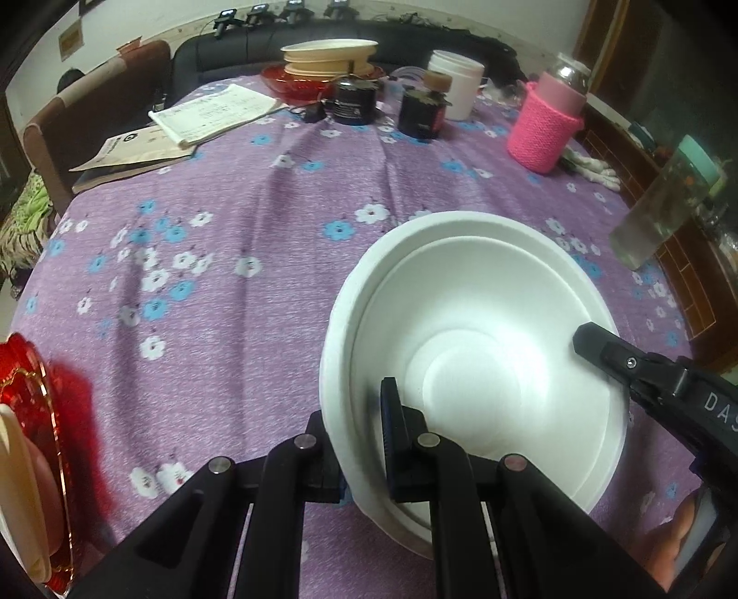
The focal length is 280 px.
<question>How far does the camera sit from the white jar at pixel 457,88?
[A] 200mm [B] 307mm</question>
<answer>[B]</answer>
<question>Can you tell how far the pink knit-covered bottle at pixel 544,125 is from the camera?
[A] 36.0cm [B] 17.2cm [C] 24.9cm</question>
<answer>[C]</answer>
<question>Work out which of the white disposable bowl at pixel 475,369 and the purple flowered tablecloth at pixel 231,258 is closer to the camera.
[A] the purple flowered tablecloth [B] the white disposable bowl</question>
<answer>[B]</answer>
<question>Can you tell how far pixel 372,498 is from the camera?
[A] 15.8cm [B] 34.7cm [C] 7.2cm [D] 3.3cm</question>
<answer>[C]</answer>
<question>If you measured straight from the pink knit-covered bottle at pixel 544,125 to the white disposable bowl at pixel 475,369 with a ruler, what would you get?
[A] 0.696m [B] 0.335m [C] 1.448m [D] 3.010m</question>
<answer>[B]</answer>
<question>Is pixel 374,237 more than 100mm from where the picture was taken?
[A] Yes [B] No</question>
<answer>[A]</answer>
